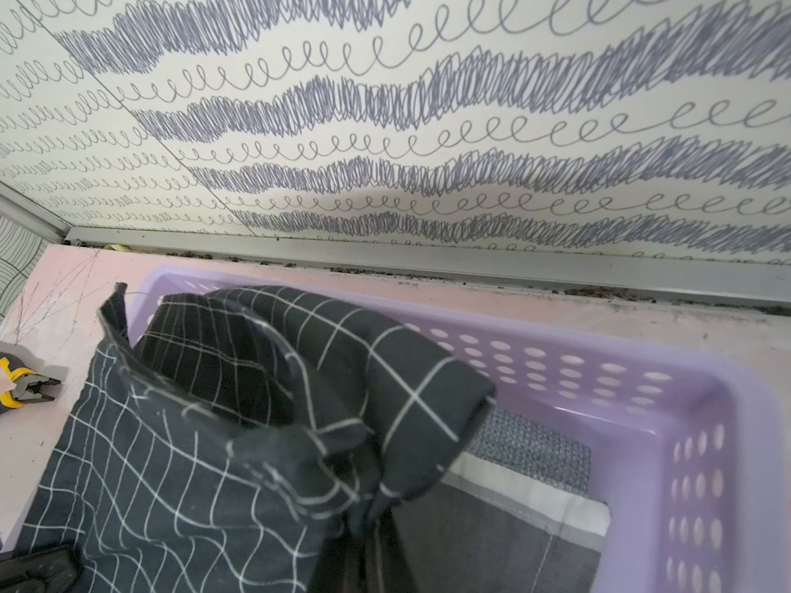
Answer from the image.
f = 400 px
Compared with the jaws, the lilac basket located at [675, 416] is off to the right.
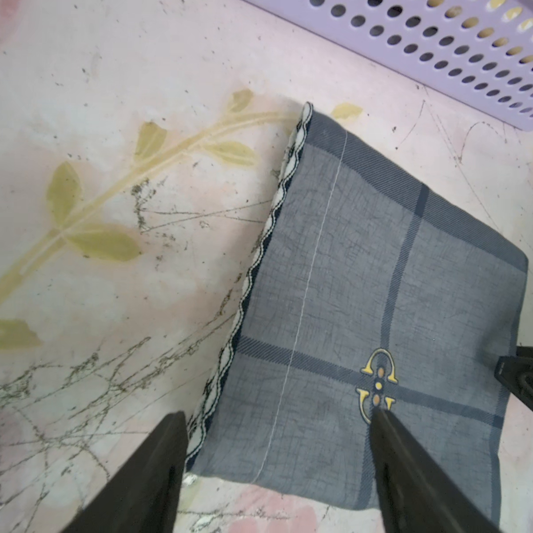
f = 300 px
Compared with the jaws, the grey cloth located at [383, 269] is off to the right.
